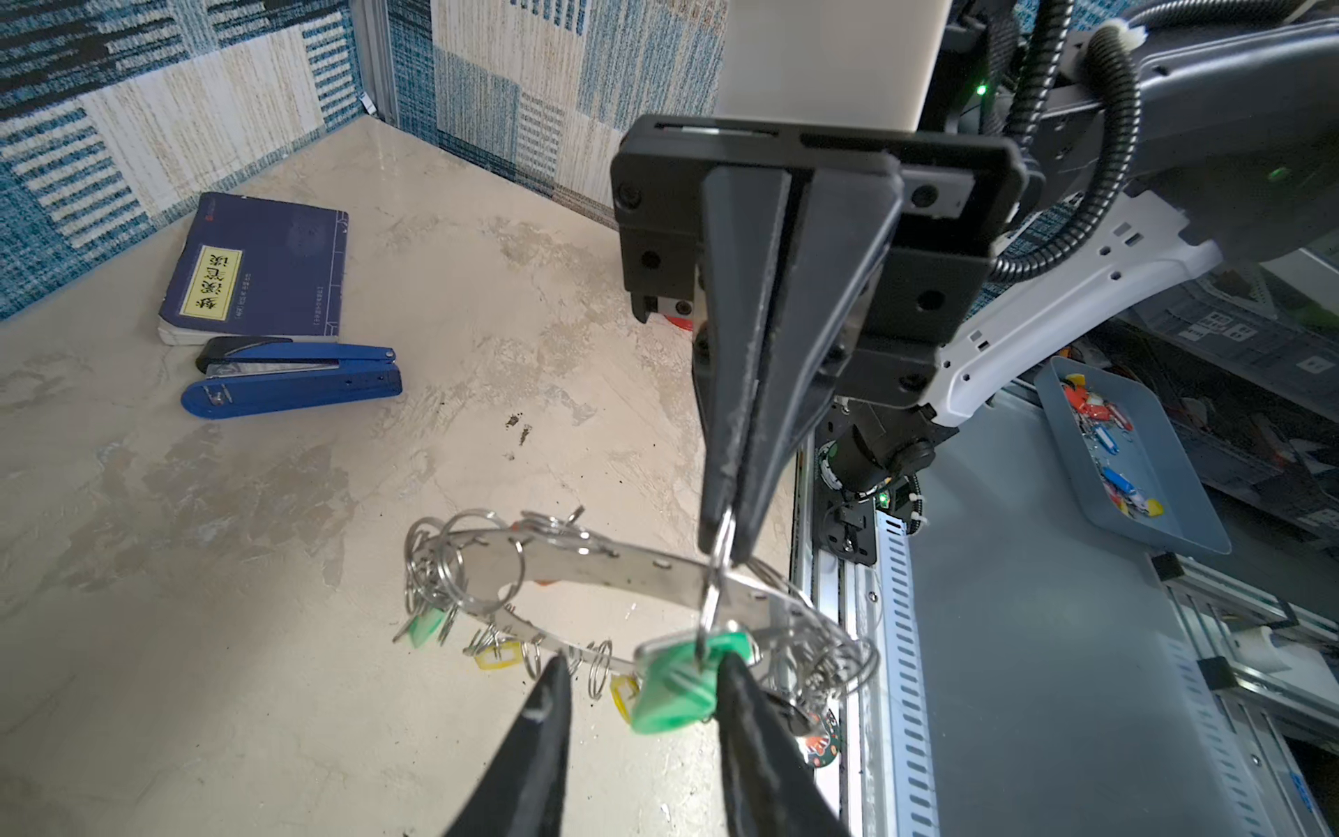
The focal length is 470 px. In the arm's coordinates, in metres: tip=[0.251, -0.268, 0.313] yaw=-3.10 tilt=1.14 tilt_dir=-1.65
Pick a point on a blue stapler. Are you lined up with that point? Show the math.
Blue stapler: at (290, 377)
Going straight down, the gripper lands at: (529, 758)
Error right in the image ≈ -0.235 m
Error up in the image ≈ 0.245 m
Image right, in the arm's axes = (cos(yaw), sin(yaw)) = (cos(-3.10), sin(-3.10)) = (-0.999, -0.042)
Image up, in the arm's axes = (-sin(yaw), cos(yaw)) = (0.042, -0.999)
Move = error right × image right + error up × image up = -0.235 × (-0.999, -0.042) + 0.245 × (0.042, -0.999) = (0.245, -0.235) m
New position = tip + move = (0.251, -0.268) + (0.245, -0.235) = (0.496, -0.503) m
Length of the move = √(0.245² + (-0.235)²) = 0.339 m
Lined up (within 0.02 m)? 0.339 ≥ 0.02, so no
